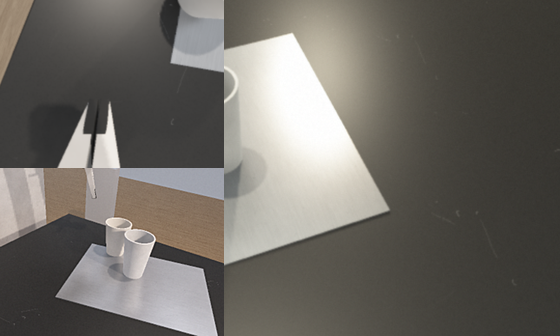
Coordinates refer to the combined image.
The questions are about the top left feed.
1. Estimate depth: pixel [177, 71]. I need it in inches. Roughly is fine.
11 in.
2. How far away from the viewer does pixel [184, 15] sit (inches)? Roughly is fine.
10 in.
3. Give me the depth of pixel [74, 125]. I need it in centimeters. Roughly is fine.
27 cm.
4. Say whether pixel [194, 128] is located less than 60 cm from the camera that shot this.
Yep.
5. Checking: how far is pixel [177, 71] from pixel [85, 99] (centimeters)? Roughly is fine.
11 cm.
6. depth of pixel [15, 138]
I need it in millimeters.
266 mm.
